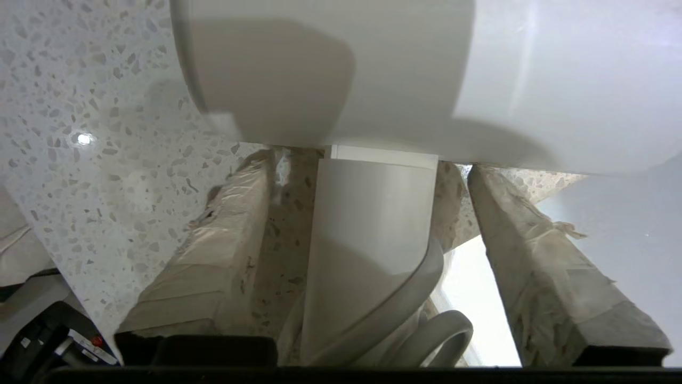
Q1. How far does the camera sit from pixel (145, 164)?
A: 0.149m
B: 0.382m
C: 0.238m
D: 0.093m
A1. A

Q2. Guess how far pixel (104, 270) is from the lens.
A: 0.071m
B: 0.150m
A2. B

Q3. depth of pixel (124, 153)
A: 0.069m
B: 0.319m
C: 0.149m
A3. C

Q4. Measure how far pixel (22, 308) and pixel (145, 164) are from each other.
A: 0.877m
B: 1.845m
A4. A

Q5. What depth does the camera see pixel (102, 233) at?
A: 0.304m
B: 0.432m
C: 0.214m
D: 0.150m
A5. D

